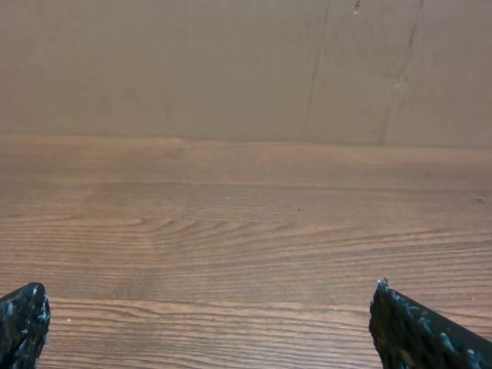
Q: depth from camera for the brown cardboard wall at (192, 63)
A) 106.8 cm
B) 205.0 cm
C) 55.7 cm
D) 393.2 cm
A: C) 55.7 cm
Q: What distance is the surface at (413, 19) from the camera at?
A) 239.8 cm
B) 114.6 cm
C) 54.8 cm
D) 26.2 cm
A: C) 54.8 cm
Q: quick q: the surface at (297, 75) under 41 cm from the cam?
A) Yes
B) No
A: B) No
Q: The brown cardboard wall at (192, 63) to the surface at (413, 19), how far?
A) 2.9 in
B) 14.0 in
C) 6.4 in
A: B) 14.0 in
